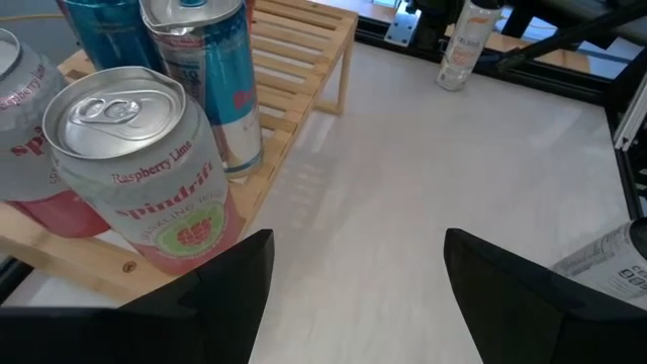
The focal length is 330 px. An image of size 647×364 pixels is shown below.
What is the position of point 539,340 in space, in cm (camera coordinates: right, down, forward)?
(4.2, 3.0, 6.4)

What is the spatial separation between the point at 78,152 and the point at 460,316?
39.9 centimetres

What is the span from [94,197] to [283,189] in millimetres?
332

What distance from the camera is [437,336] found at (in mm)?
369

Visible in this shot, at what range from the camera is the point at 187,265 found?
195 millimetres

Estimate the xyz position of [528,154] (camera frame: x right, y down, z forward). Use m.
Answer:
(0.333, -0.052, 0.537)

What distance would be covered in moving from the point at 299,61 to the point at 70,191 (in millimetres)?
258

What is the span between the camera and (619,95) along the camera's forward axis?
23.50 inches

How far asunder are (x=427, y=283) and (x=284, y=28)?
357 mm

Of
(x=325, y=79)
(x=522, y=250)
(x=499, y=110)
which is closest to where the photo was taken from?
(x=325, y=79)

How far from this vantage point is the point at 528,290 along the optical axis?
2.60 inches

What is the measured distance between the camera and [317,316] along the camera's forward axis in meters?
0.371

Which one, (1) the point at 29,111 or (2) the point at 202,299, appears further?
(1) the point at 29,111

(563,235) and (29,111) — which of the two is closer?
(29,111)

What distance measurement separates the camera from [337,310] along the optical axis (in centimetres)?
37.7

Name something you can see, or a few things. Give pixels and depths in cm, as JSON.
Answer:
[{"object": "Spindrift can", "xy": [136, 172], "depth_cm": 12.6}]

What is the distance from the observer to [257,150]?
9.99 inches

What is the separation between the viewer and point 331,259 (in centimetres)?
41.1
